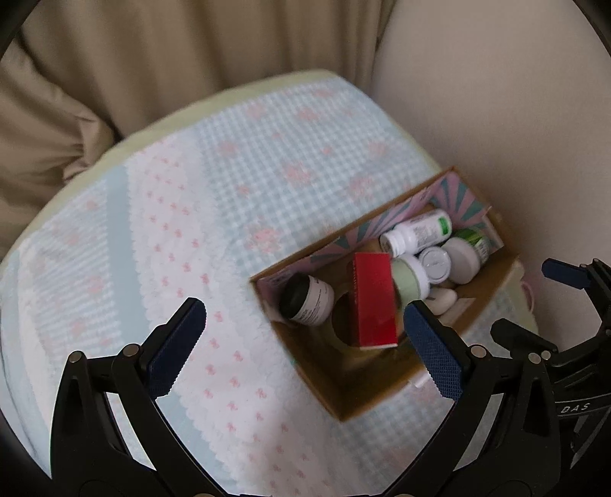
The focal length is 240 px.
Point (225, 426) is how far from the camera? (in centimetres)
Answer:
25.2
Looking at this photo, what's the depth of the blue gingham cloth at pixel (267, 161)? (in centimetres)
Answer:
43.6
